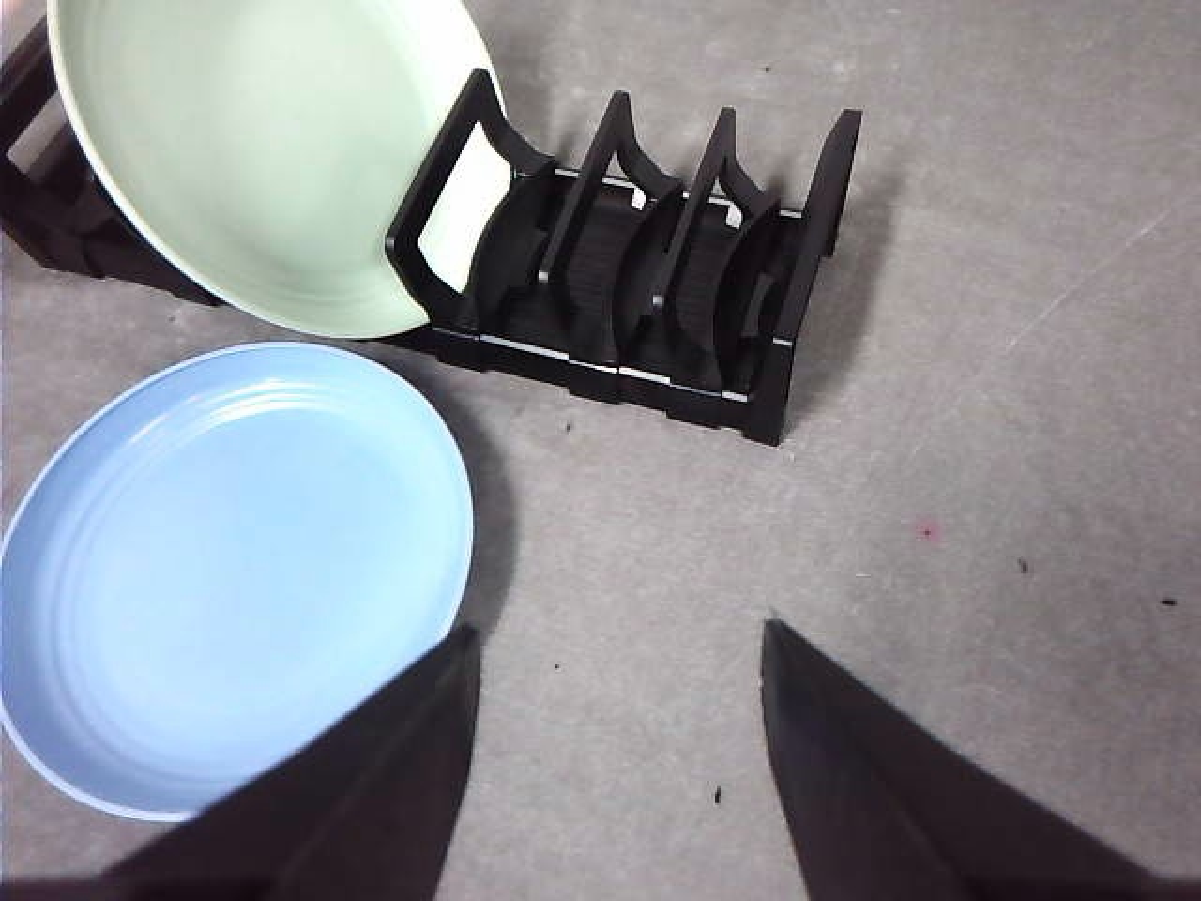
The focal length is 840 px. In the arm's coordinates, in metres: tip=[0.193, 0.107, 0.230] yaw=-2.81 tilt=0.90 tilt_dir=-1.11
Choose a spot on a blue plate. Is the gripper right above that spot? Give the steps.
Blue plate: pixel (228, 565)
Going straight down, the gripper lands at: (709, 822)
Error right in the image ≈ -0.198 m
Error up in the image ≈ 0.100 m
Image right, in the arm's axes = (cos(yaw), sin(yaw)) = (cos(-2.81), sin(-2.81)) = (-0.946, -0.326)
Image up, in the arm's axes = (-sin(yaw), cos(yaw)) = (0.326, -0.946)
Move = error right × image right + error up × image up = -0.198 × (-0.946, -0.326) + 0.100 × (0.326, -0.946) = (0.220, -0.030) m
Goal = tip + move = (0.193, 0.107) + (0.220, -0.030) = (0.413, 0.077) m
Distance to move = √(0.220² + (-0.030)²) = 0.222 m
Lined up (within 0.02 m)? 0.222 ≥ 0.02, so no
